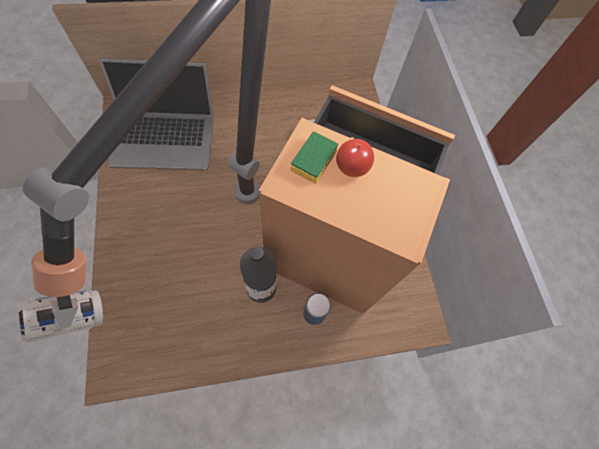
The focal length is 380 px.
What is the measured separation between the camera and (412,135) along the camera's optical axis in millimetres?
840

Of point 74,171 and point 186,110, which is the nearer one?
point 74,171

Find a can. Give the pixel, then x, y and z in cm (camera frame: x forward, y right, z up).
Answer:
[316,308], at (98.5, 4.6, -21.8)

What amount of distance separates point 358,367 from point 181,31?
1.481 meters

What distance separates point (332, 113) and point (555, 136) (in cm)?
201.8

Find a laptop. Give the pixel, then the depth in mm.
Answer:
[168,121], 1325 mm

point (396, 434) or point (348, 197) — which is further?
point (396, 434)

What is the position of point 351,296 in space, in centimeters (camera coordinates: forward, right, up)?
(100.9, 14.0, -19.1)

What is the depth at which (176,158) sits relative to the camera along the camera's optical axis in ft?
4.166

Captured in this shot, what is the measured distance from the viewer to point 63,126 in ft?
5.518

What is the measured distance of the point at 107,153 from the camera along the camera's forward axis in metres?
0.616

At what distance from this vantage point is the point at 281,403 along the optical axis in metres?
1.594

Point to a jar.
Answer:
(45, 322)

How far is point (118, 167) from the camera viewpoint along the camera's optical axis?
1.248m

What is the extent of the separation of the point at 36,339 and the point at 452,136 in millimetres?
905

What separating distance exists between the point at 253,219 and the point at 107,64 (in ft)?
2.152

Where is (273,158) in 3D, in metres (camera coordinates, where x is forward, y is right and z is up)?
(1.306, -0.088, 0.227)

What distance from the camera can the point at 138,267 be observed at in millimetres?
1127

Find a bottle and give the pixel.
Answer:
[258, 273]

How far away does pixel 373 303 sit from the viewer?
3.217 feet
